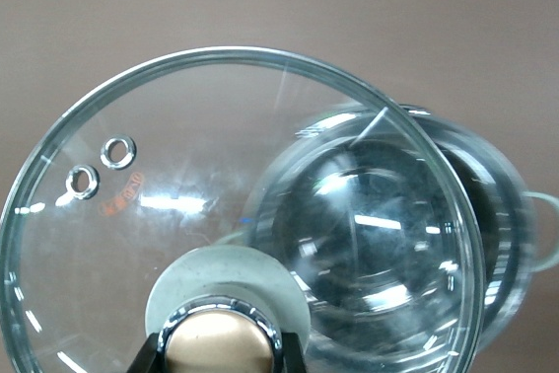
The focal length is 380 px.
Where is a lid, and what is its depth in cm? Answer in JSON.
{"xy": [316, 198], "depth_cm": 22.5}
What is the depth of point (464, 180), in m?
0.337
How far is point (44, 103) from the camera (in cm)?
46.4
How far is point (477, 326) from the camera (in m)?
0.191
